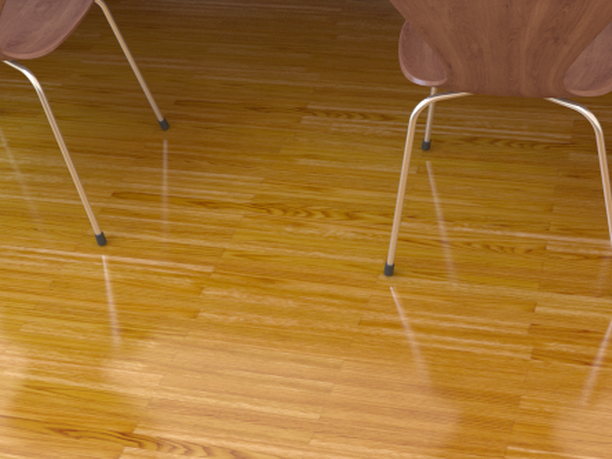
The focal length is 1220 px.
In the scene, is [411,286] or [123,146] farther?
[123,146]

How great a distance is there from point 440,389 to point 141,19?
136 centimetres

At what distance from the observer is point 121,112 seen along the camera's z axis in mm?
2665

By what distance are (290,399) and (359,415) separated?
0.12 m

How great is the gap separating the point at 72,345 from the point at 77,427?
189 millimetres

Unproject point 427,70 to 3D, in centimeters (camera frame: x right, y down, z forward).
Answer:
(20, -26, 200)

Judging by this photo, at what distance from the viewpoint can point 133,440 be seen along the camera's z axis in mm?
1995

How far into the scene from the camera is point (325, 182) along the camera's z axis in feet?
7.93

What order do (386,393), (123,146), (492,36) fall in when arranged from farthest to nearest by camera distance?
(123,146), (386,393), (492,36)

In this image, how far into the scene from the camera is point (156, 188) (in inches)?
96.9

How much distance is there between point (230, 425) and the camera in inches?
78.5

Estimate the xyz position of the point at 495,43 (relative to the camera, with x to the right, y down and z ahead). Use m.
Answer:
(0.29, -0.28, 1.83)

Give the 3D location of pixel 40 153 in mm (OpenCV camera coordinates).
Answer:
(-560, -160, 2585)

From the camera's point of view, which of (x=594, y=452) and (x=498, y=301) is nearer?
(x=594, y=452)

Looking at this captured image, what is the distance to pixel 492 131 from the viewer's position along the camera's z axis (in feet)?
8.13

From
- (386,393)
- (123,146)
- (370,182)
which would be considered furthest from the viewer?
(123,146)

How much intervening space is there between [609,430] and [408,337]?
374mm

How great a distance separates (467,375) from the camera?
6.61 feet

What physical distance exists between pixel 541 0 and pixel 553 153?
2.30 ft

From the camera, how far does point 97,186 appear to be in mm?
2484

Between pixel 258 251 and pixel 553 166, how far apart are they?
1.98 feet

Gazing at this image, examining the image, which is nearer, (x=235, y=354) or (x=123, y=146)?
(x=235, y=354)

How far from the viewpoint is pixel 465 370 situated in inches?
79.7
